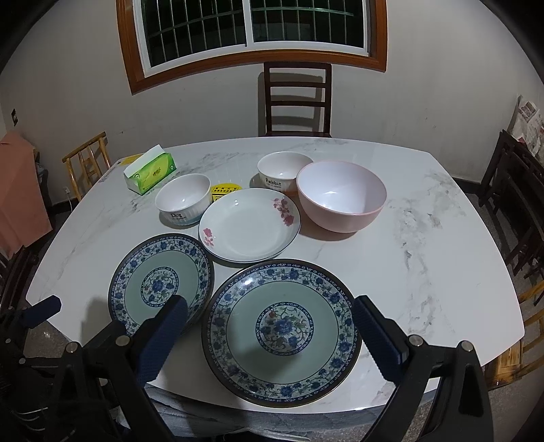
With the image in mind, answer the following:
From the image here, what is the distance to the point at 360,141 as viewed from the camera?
0.610 m

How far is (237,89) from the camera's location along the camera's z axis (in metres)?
0.958

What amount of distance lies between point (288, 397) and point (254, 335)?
92 mm

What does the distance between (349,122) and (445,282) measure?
1.137 meters

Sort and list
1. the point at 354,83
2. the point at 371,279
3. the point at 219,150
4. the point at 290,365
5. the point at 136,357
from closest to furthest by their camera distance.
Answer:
the point at 136,357 → the point at 290,365 → the point at 371,279 → the point at 219,150 → the point at 354,83

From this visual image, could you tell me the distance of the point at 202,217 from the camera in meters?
0.355

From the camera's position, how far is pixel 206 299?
26.3 centimetres

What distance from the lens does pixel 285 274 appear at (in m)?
0.291

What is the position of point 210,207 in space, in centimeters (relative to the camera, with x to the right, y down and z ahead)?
(-10.6, -5.0, 37.1)

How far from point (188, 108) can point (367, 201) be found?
117.9 centimetres

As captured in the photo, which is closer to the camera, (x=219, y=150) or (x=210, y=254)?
(x=210, y=254)

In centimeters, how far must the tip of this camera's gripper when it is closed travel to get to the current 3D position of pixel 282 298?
15.5

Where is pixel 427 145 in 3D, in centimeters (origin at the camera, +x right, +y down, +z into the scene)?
(116.3, -65.6, 109.2)

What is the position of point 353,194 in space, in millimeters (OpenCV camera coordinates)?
(163, -79, 374)

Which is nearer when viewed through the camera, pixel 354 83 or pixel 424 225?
pixel 424 225

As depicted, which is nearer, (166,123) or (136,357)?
(136,357)

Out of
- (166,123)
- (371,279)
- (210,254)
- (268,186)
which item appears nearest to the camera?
(371,279)

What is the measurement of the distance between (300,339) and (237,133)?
1219 millimetres

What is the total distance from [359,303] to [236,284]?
0.683 ft

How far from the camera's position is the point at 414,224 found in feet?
1.152

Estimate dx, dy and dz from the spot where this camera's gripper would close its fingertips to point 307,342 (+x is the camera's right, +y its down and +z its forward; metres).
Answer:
(0.048, 0.096, 0.103)

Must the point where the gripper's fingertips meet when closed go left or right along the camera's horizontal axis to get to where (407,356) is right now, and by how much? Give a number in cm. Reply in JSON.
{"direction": "right", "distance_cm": 5.2}

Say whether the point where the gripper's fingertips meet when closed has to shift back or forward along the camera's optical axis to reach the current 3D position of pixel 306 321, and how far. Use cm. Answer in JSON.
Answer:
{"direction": "forward", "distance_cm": 12.0}

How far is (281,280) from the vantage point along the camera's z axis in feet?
0.946

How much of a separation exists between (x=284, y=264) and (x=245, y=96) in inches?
43.10

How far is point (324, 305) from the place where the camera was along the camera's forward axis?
260mm

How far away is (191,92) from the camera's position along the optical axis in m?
0.951
